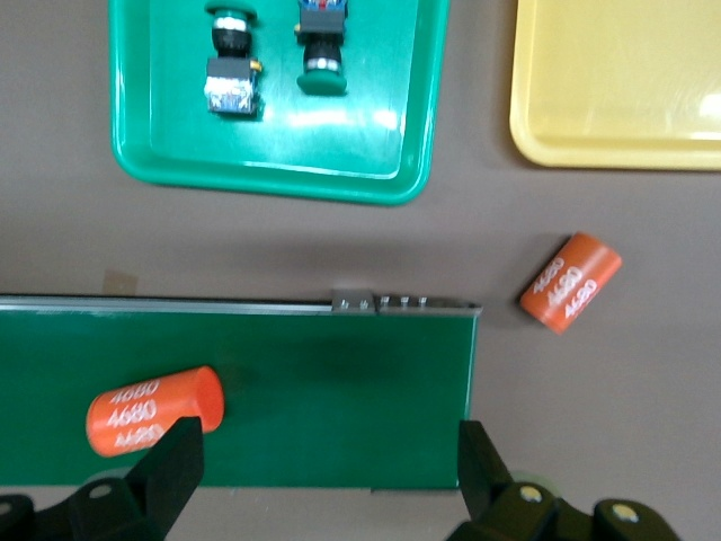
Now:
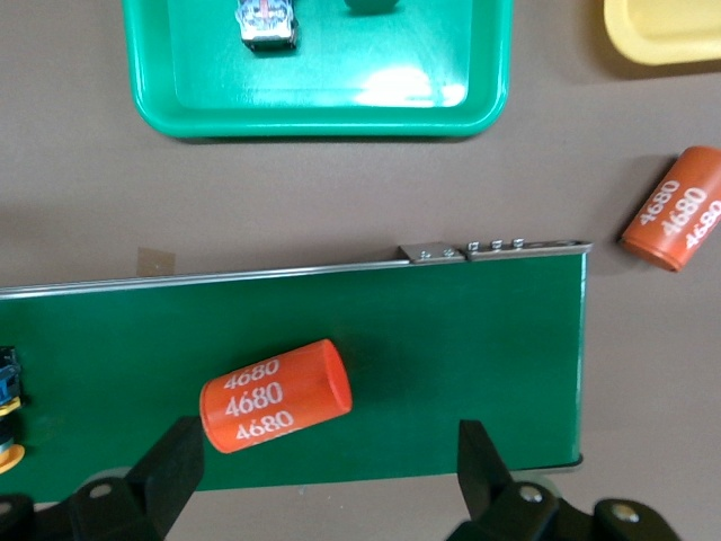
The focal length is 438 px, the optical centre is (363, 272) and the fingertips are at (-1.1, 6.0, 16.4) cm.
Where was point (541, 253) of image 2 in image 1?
[437, 313]
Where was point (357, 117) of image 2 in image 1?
[302, 181]
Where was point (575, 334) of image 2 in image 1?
[463, 381]
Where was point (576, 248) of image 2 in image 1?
[468, 311]
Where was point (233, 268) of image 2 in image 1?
[185, 295]
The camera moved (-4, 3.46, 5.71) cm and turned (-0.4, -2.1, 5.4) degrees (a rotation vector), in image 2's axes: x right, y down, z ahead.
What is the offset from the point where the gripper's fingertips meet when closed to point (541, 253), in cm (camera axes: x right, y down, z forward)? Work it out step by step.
Same point in image 1: (437, 313)
Lens distortion: small
Without the rotation = (437, 313) rotated by (0.4, 2.1, -5.4) degrees = (457, 302)
Parallax in x = 457 - 541 = -84 px
Pixels from centre = 457 - 363 = 94 px
Depth = (focal length * move right - pixels from centre * move ahead) / parallax = (438 * (-4) - 94 * 5.71) / (-84) = (-1752 - 536.74) / (-84) = -2288.74 / (-84) = 27.2 cm
Right of the camera = (x - centre x) * depth / focal length = (541 - 363) * 27.2 / 438 = 11.1 cm
Down from the camera = (y - centre y) * depth / focal length = (253 - 272) * 27.2 / 438 = -1.2 cm
From the fingertips = (right, down, depth) - fingertips = (11.1, -1.2, 27.2) - (-1.1, 6.0, 16.4) = (12.2, -7.2, 10.8) cm
Would the fingertips close on that exact spot? no
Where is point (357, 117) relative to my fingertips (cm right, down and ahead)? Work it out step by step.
Same point in image 1: (302, 181)
Lens distortion: small
Without the rotation = (302, 181) rotated by (0.4, 2.1, -5.4) degrees = (310, 184)
Parallax in y = 184 - 117 = 67 px
Pixels from centre = 184 - 272 = -88 px
Depth = (focal length * move down - pixels from centre * move ahead) / parallax = (438 * 3.46 - (-88) * 5.71) / 67 = (1515.48 - (-502.48)) / 67 = 2017.96 / 67 = 30.1 cm
Right of the camera = (x - centre x) * depth / focal length = (357 - 363) * 30.1 / 438 = -0.4 cm
Down from the camera = (y - centre y) * depth / focal length = (117 - 272) * 30.1 / 438 = -10.7 cm
From the fingertips = (right, down, depth) - fingertips = (-0.4, -10.7, 30.1) - (-1.1, 6.0, 16.4) = (0.7, -16.7, 13.7) cm
Would the fingertips close on that exact spot? no
